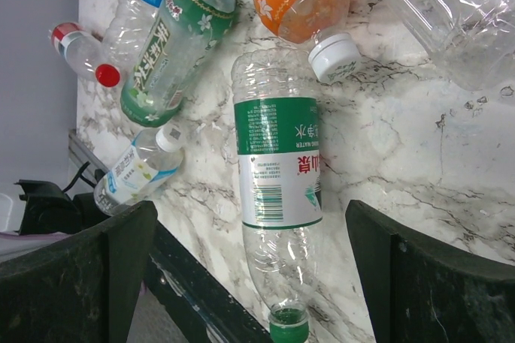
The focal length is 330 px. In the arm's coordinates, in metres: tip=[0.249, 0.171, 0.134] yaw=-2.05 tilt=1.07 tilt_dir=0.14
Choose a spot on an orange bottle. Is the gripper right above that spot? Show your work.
Orange bottle: pixel (302, 8)
Spot straight below the gripper: (375, 180)
Offset right in the image ≈ -0.023 m
Offset up in the image ≈ 0.111 m
Image right, in the arm's axes = (cos(yaw), sin(yaw)) = (cos(-2.05), sin(-2.05)) = (-0.461, -0.887)
Image up, in the arm's axes = (-sin(yaw), cos(yaw)) = (0.887, -0.461)
Move = offset right × image right + offset up × image up = -0.023 × (-0.461, -0.887) + 0.111 × (0.887, -0.461) = (0.109, -0.031) m
New position = tip + move = (0.249, 0.171) + (0.109, -0.031) = (0.358, 0.140) m
Length of the move = √(0.109² + (-0.031)²) = 0.113 m
Lined up (within 0.02 m)? 0.113 ≥ 0.02, so no
